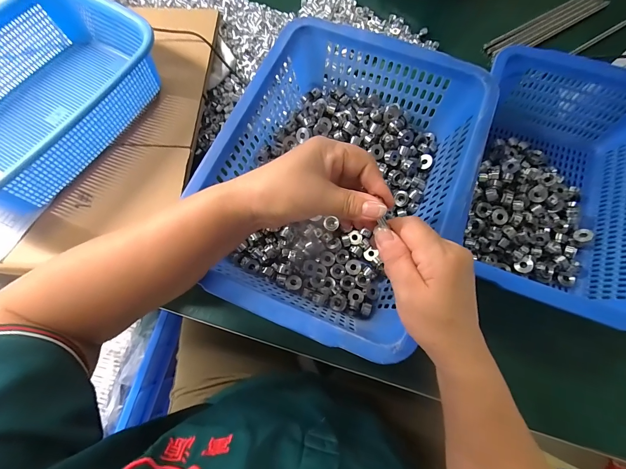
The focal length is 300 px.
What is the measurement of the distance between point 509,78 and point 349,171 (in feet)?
0.997

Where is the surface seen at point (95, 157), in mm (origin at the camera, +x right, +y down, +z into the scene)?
(-267, -95, 368)

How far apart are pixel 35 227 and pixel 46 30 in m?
0.275

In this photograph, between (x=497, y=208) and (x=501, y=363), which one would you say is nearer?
(x=497, y=208)

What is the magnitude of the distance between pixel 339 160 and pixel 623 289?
0.364m

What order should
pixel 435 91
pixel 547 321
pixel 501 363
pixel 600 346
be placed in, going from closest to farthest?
pixel 435 91
pixel 600 346
pixel 547 321
pixel 501 363

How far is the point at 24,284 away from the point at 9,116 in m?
0.318

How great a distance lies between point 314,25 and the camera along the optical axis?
0.378 metres

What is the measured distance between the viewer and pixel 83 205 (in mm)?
363

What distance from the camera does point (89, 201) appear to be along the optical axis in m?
0.364

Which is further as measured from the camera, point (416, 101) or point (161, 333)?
point (161, 333)

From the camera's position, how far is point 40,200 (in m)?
0.340

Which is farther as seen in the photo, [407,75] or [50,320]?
[407,75]

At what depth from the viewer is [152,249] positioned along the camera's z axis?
23.9 centimetres

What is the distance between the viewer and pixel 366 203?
0.239 m

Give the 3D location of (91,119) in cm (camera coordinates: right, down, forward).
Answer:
(-24.7, -12.8, 33.4)

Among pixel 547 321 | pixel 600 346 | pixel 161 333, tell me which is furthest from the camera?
pixel 161 333

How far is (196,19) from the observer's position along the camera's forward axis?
459 mm

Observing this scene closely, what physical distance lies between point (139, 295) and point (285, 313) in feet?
0.411

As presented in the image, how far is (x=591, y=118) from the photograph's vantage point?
16.47 inches

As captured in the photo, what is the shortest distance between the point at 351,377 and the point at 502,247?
0.377 m

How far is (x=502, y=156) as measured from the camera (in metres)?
0.423

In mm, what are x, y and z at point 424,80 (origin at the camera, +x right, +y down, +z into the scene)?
(143, -196, 382)
